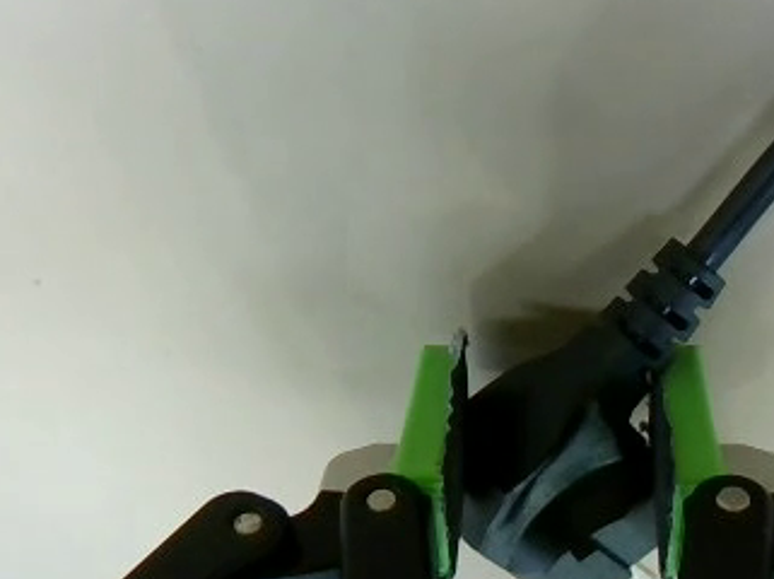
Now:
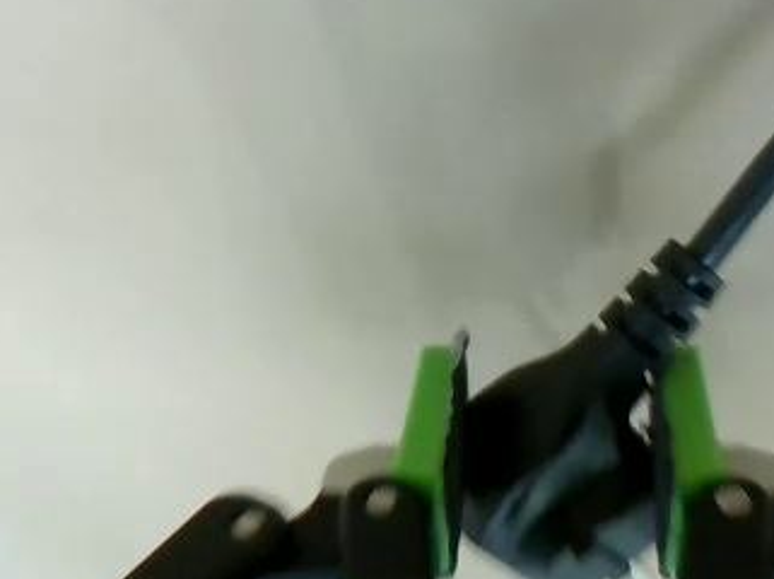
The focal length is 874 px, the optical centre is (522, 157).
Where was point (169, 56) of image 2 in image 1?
[70, 177]
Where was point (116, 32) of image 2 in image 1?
[16, 152]
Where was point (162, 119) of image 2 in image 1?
[72, 240]
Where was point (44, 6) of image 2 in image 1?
out of view
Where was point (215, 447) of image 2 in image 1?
hidden
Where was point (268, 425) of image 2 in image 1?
hidden
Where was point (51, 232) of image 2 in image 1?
out of view
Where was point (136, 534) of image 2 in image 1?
out of view
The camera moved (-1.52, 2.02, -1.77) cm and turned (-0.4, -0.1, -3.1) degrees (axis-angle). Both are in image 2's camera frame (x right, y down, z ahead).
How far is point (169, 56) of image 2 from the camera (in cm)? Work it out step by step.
Match in image 1: (70, 177)
Lens distortion: too large to triangulate
Depth ≈ 18.3 cm
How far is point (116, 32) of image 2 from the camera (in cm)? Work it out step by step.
Match in image 1: (16, 152)
Lens distortion: too large to triangulate
Depth ≈ 18.2 cm
